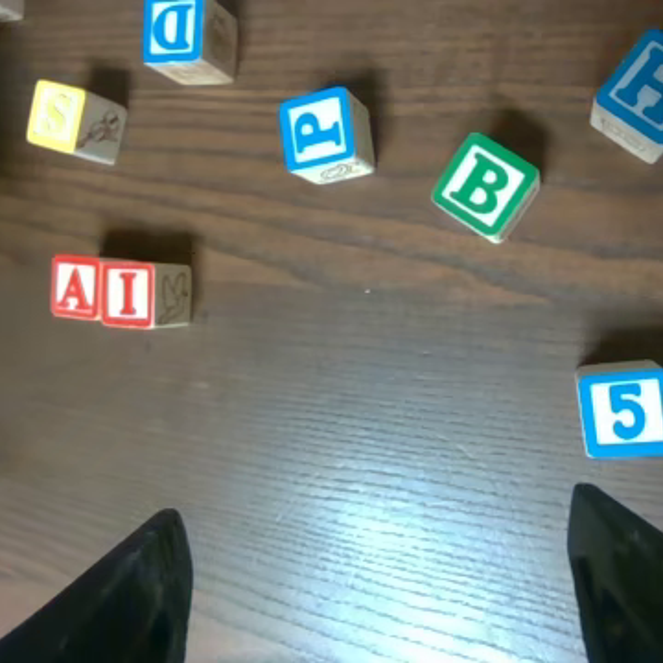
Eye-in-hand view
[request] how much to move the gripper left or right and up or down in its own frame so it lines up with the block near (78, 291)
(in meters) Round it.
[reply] 0.13 m left and 0.03 m down
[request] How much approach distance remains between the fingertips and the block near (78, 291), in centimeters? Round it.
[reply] about 19 cm
